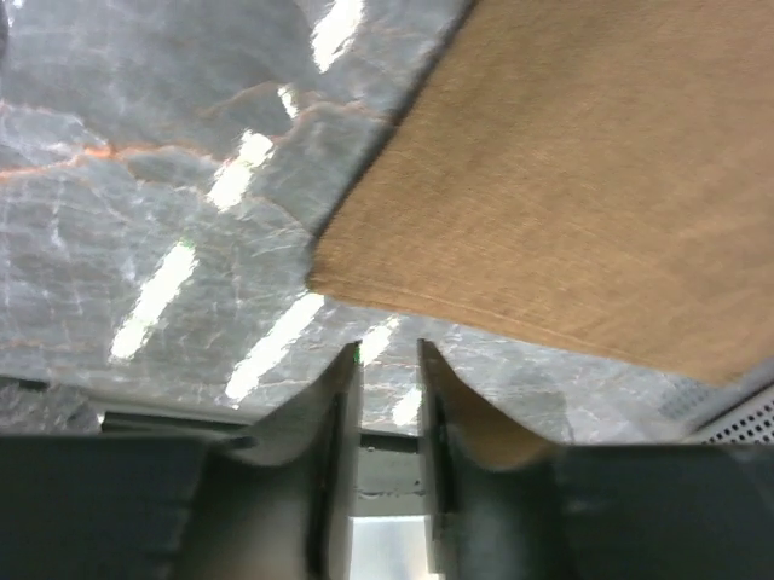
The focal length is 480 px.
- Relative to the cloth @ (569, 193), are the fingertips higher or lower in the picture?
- lower
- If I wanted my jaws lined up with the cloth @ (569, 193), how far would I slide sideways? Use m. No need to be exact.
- 0.08 metres to the right
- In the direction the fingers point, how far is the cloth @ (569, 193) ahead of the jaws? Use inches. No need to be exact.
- 4 inches
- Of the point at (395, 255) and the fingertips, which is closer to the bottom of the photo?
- the fingertips
